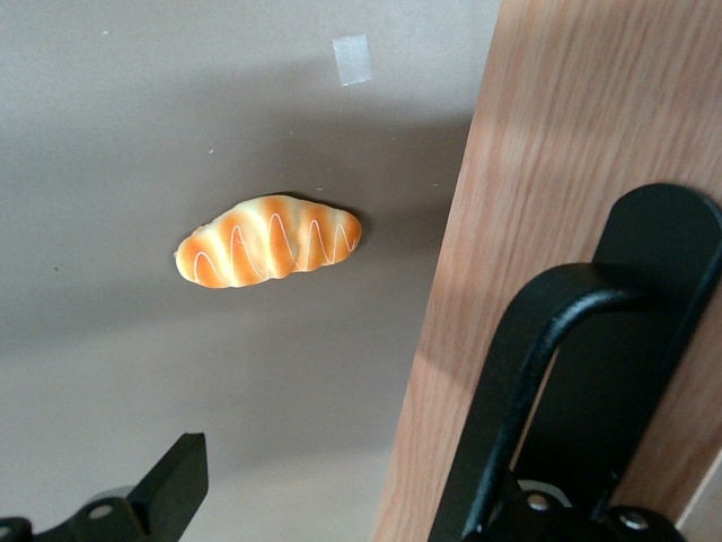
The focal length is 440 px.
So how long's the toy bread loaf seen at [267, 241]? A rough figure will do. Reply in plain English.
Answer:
close to 0.13 meters
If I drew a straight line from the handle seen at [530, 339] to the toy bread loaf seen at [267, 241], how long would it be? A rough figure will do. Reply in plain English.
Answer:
Straight line: 0.23 meters.
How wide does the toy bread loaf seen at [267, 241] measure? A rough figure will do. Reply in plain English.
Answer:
roughly 0.06 meters
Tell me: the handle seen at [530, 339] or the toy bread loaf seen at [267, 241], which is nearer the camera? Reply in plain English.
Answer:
The handle, by the look of it.
